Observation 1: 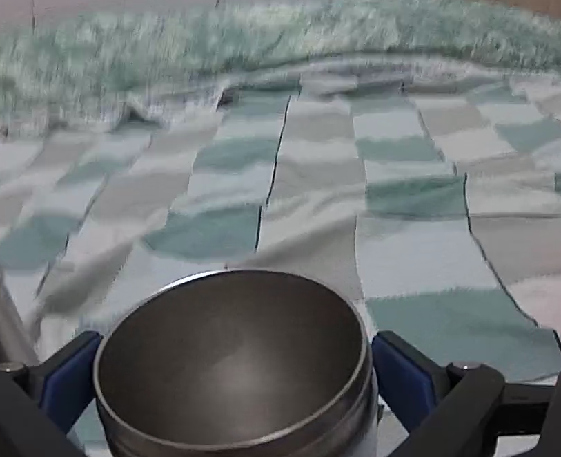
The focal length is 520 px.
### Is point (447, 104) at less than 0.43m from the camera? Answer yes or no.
no

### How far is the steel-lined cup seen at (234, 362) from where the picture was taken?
0.155m

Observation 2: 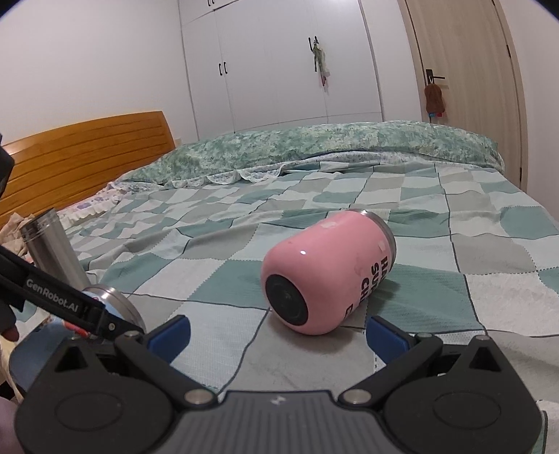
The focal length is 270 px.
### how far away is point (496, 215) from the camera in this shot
0.330m

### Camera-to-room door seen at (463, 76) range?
1.393m

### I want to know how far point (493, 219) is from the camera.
0.326m

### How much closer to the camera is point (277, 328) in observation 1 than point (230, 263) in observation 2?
0.202m

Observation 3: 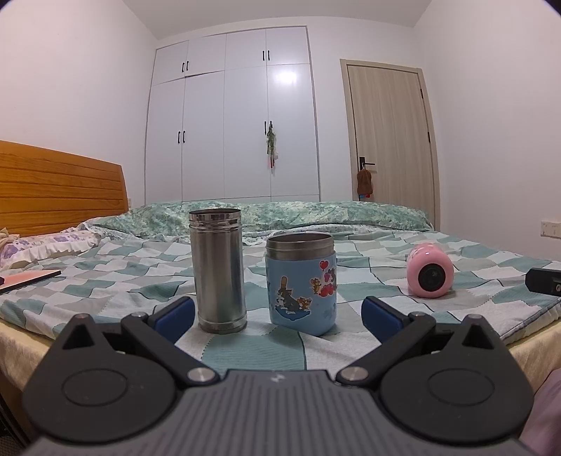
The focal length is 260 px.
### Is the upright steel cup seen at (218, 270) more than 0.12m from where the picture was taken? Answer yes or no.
yes

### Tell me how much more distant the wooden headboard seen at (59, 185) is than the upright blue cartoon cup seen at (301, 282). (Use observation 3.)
0.885m

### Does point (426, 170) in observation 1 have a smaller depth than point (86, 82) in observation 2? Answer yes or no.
yes

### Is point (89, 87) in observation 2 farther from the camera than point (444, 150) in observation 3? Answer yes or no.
no

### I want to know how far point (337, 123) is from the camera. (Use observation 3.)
2.206m

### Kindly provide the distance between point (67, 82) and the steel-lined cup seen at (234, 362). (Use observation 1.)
0.973m

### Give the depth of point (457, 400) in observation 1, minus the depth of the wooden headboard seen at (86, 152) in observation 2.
-1.264m

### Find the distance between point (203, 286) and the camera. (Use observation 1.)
0.162m

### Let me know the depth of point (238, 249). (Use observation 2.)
0.399m

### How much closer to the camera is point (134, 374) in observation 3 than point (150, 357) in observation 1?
0.095m

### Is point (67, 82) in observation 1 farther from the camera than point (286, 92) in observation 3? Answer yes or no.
no

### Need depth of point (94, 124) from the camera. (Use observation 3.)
1.528m

